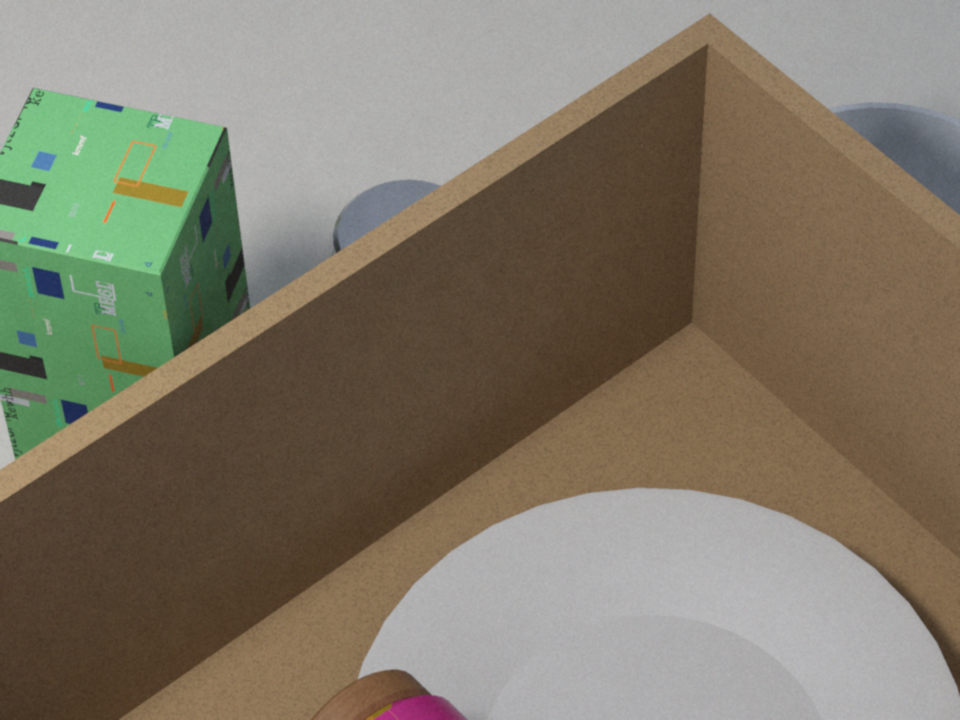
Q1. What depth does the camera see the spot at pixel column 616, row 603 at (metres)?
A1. Around 1.164m.

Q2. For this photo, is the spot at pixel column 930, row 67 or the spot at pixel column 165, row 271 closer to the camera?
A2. The spot at pixel column 165, row 271.

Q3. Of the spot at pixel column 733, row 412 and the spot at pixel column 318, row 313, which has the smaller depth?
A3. The spot at pixel column 318, row 313.

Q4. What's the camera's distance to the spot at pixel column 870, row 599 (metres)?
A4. Around 1.149m.

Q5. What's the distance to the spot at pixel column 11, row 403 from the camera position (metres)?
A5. Around 1.100m.

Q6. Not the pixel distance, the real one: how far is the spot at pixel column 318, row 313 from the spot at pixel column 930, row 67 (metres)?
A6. Around 0.398m.

